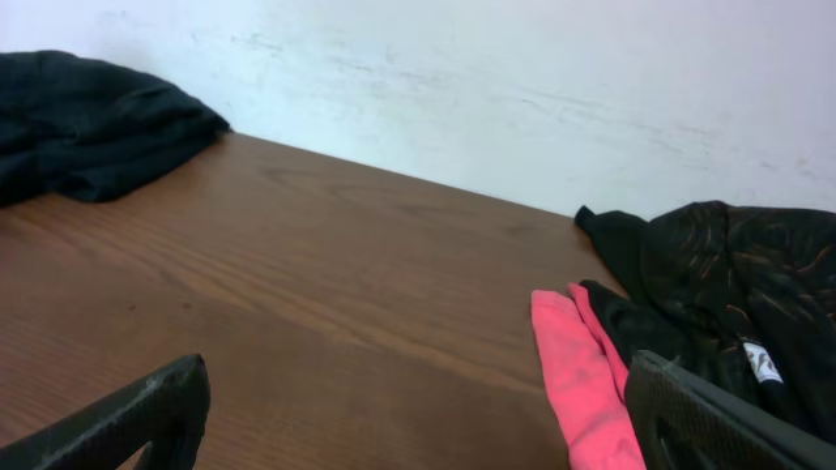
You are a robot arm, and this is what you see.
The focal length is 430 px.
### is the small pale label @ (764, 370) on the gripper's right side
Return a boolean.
true

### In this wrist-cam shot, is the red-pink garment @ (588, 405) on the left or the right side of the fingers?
right

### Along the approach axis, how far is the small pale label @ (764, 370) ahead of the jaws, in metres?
0.175 m

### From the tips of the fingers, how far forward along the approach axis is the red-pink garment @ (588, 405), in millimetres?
155 mm

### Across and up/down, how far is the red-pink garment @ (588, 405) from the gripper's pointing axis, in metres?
right 0.125 m, down 0.169 m

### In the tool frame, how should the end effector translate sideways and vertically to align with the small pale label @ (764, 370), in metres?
right 0.262 m, down 0.154 m

